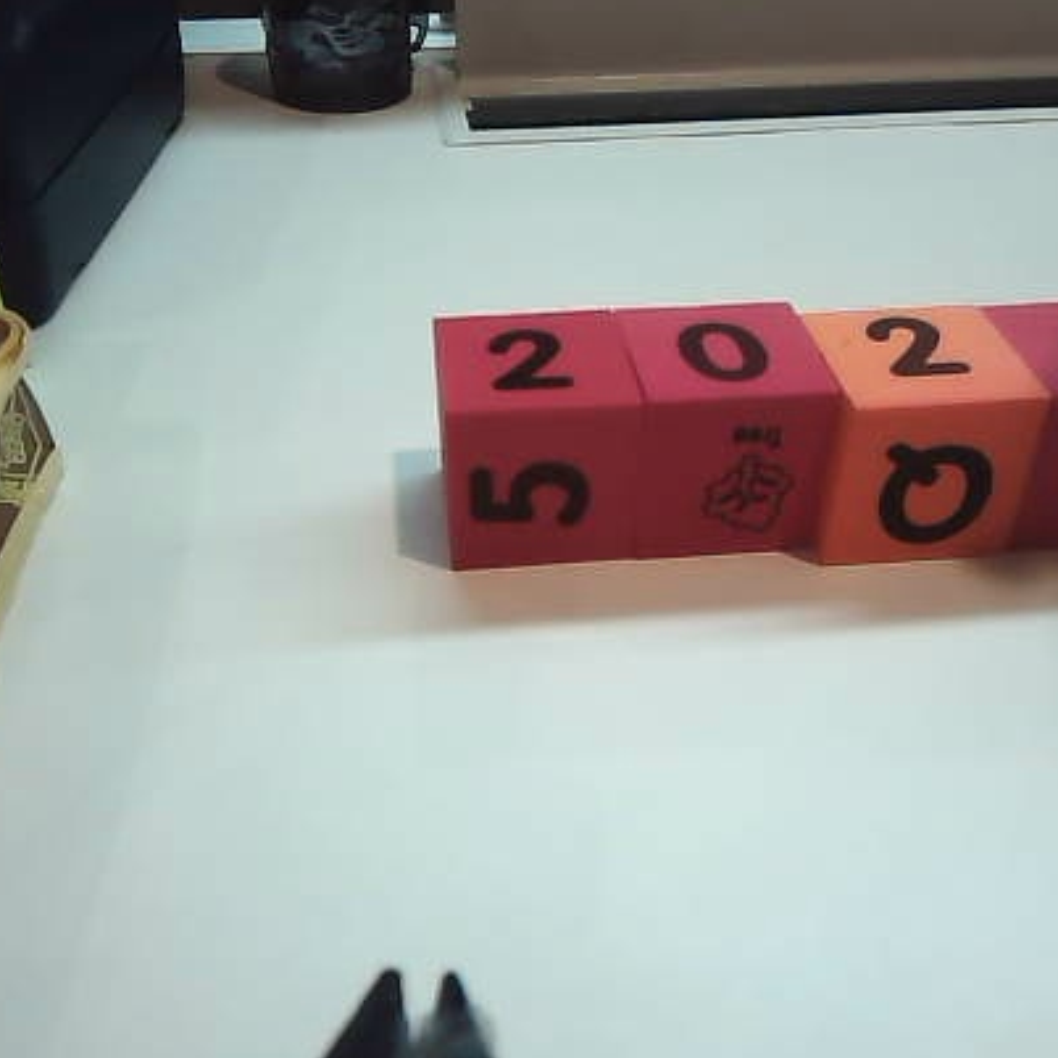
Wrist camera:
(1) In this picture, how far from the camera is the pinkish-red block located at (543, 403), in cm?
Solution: 30 cm.
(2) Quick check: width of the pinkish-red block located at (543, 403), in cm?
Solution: 5 cm.
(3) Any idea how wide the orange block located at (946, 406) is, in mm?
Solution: 52 mm.
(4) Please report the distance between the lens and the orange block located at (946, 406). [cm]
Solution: 30 cm.
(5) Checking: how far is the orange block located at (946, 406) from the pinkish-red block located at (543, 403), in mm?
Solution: 100 mm.
